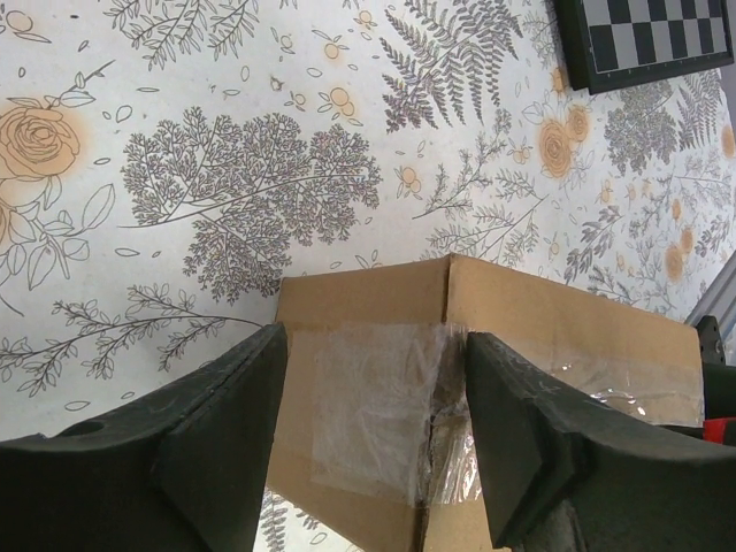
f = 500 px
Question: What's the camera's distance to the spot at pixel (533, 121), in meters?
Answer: 0.363 m

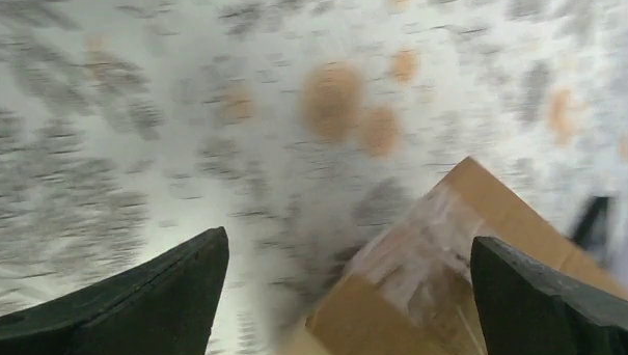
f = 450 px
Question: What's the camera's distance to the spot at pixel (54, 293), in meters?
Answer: 0.159 m

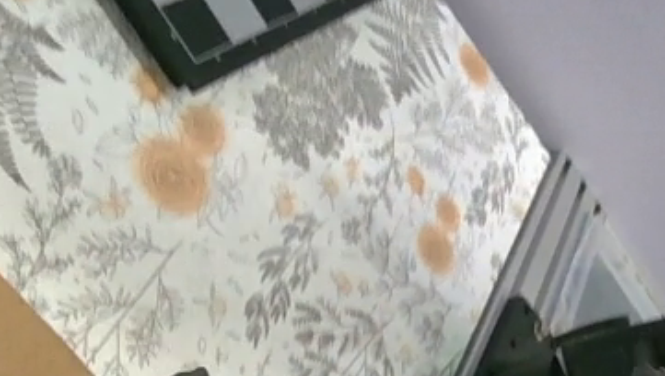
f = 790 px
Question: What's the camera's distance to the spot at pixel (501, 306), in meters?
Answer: 0.627 m

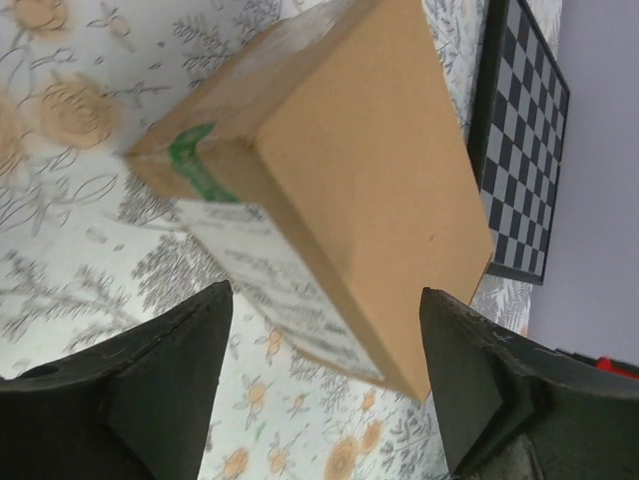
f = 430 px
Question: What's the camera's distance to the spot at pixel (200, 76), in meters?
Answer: 0.219 m

